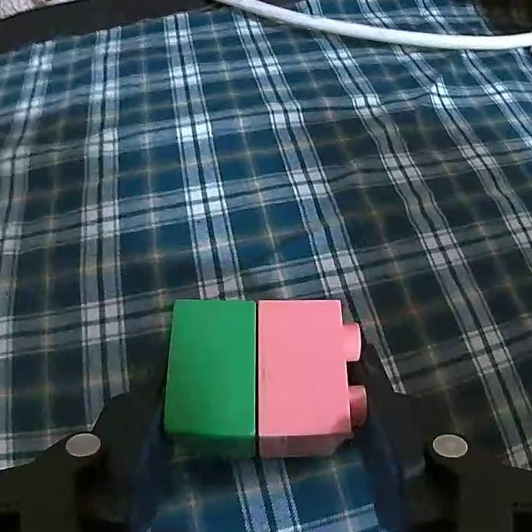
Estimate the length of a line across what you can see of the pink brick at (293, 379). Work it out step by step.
Physical size ≈ 1.9 cm
Endpoints: (257, 379), (347, 379)
Size in pixels = 347 - 257 = 90 px
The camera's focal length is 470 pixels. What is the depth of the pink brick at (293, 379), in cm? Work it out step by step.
Depth = focal length * physical size / size in pixels = 470 * 1.9 / 90 = 9.9 cm
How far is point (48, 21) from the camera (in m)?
0.243
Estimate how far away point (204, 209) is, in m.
0.163
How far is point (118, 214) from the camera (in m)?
0.161
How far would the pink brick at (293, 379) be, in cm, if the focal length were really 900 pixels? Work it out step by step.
Depth = focal length * physical size / size in pixels = 900 * 1.9 / 90 = 19.0 cm
